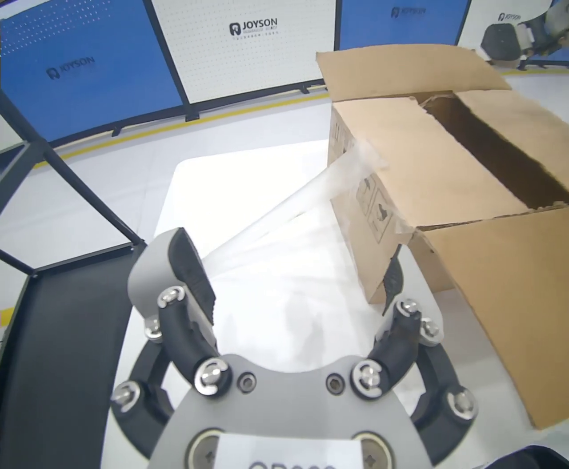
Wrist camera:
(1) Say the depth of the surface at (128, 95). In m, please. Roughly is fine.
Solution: about 1.79 meters
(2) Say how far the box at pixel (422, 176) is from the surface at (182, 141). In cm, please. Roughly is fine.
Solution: about 206 centimeters
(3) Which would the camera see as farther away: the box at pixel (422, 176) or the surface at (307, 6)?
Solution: the surface at (307, 6)
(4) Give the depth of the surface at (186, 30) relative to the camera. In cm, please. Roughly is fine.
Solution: about 159 centimeters
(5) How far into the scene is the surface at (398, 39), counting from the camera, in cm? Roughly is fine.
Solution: about 200 centimeters
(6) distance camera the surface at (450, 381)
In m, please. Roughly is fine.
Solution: about 0.07 meters
